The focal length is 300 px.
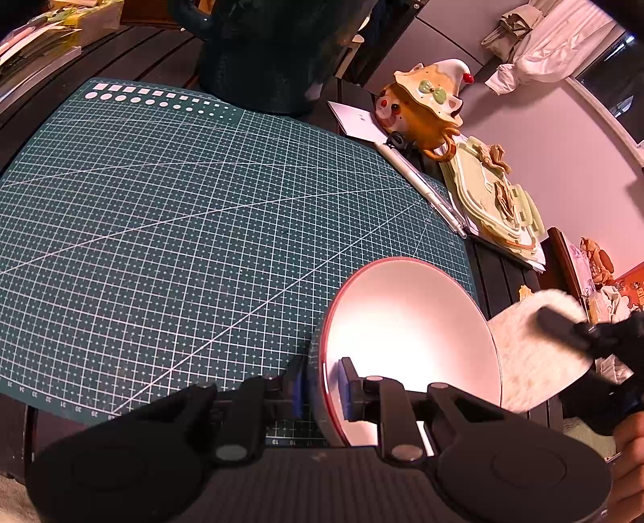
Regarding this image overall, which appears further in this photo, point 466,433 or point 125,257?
point 125,257

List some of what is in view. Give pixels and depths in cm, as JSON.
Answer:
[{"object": "green cutting mat", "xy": [181, 241], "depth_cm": 17.2}, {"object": "bowl", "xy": [411, 338], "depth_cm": 17.6}]

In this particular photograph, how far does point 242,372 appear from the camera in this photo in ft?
0.518

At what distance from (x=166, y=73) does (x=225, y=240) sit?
0.245 meters

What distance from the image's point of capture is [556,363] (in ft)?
0.454

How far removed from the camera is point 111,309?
0.137 metres

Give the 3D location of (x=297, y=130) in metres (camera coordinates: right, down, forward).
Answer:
(-0.023, -0.165, 0.269)

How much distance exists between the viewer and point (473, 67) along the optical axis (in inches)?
44.95

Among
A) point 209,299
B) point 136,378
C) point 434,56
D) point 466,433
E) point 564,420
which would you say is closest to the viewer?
point 466,433

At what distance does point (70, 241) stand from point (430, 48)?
1738mm

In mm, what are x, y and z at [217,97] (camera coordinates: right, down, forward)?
(-104, -200, 244)

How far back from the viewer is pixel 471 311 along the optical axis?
168 mm

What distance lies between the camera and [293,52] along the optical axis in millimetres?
209

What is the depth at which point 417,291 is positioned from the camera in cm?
17.1

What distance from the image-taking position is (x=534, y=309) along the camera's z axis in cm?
15.6

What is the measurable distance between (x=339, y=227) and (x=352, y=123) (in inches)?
7.05

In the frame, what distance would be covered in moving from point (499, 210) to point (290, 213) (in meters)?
0.301

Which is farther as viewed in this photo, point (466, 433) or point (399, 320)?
point (399, 320)
